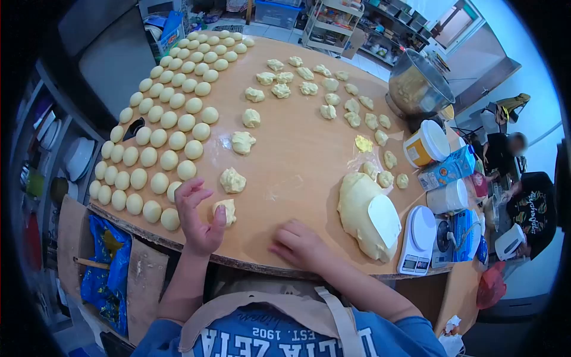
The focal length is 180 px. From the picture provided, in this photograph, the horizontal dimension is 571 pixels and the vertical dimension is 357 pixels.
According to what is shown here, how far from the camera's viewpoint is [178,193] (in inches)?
8.72

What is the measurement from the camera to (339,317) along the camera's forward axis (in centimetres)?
18.0

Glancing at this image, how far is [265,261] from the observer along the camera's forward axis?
327mm

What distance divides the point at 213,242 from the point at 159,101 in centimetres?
40.1

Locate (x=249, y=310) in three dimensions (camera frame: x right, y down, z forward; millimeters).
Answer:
(-53, 164, 194)

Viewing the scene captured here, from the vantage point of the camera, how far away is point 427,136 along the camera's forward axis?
0.396 metres

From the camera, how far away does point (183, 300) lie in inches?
9.51

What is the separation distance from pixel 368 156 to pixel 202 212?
0.424 meters

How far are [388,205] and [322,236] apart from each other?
0.533ft

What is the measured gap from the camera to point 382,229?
0.340 meters

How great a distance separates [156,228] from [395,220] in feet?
1.689

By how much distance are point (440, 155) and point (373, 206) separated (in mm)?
307

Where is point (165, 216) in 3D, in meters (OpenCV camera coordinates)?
(-0.236, 0.060, 0.287)

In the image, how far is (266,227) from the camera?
343 mm

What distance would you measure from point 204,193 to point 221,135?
0.200 metres

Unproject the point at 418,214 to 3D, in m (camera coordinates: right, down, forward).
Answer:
(0.353, 0.079, 0.407)

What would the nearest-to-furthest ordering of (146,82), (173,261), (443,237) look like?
(173,261), (146,82), (443,237)

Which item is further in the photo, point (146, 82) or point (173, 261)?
point (146, 82)

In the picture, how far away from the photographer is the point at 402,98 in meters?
0.477

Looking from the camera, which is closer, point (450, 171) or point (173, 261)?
point (173, 261)

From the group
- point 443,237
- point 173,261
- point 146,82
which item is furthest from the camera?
point 443,237

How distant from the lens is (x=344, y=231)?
14.98 inches
